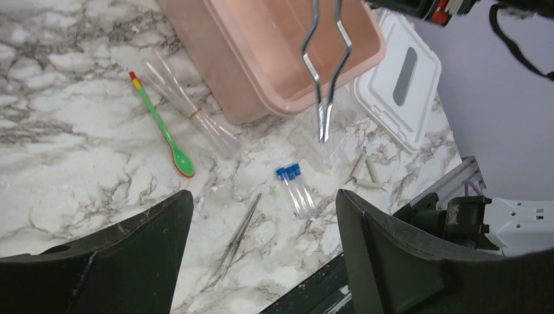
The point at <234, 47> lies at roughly 26 cm from the camera.
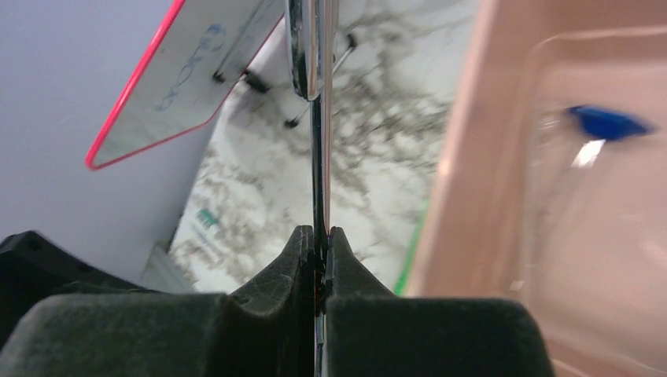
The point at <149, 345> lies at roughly 3 cm from the camera.
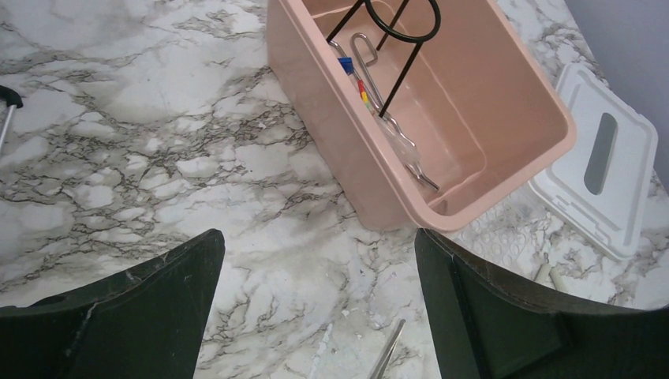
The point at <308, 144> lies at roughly 40 cm from the camera.
